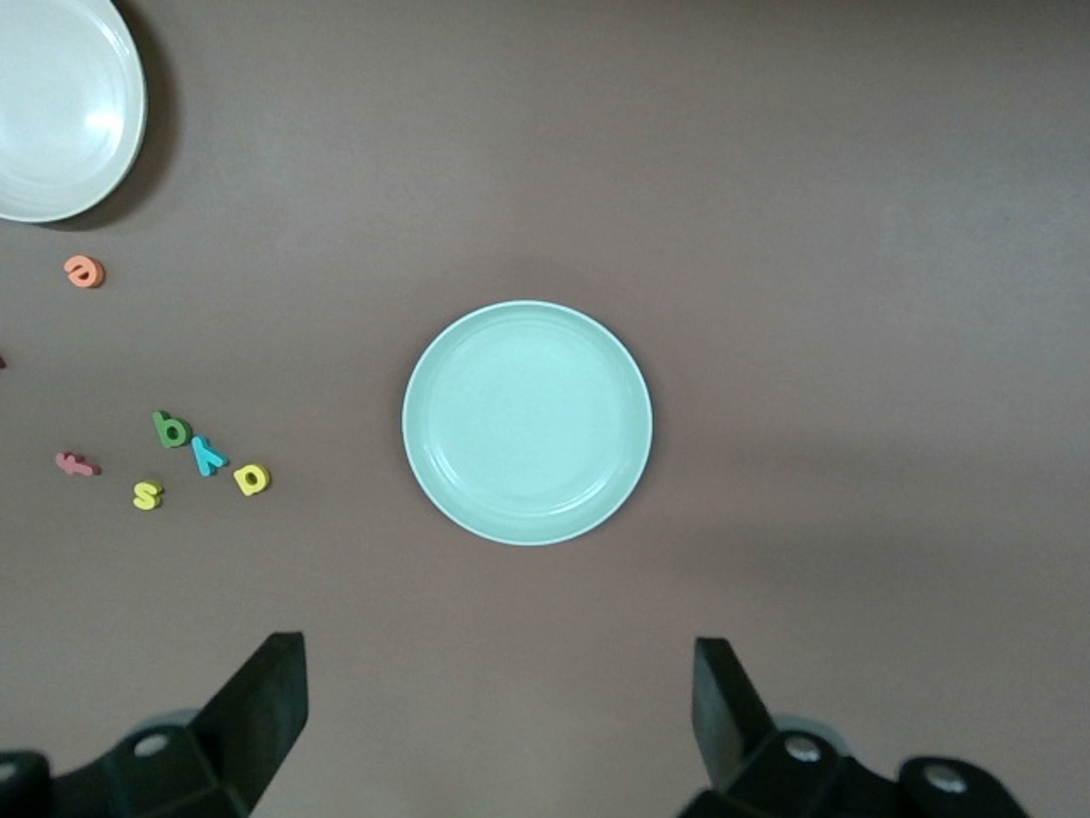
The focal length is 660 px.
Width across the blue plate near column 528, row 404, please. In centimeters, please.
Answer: Roughly 20 cm.
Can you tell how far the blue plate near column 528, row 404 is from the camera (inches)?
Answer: Roughly 21 in.
